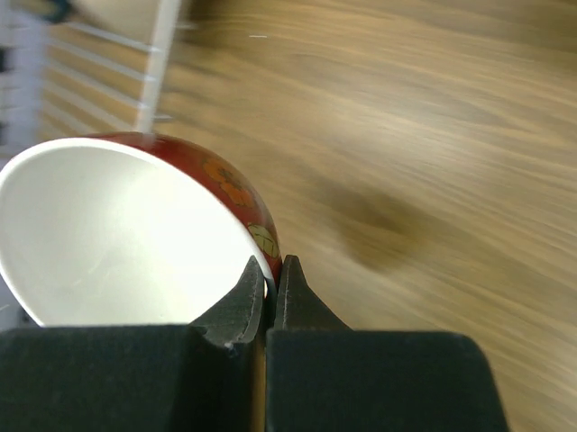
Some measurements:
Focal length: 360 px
The range offset of point [57, 34] beyond point [440, 274] is 23.6 centimetres.
From the viewpoint of this photo, point [356, 220] is 24.6 centimetres away.
The distance separating point [356, 220] and point [44, 303] is roughly 18.2 centimetres.
Relative to the camera, point [44, 303] sits at a depth of 14.6 centimetres.
Comparing point [471, 66] and point [215, 63], the more distant object is point [215, 63].
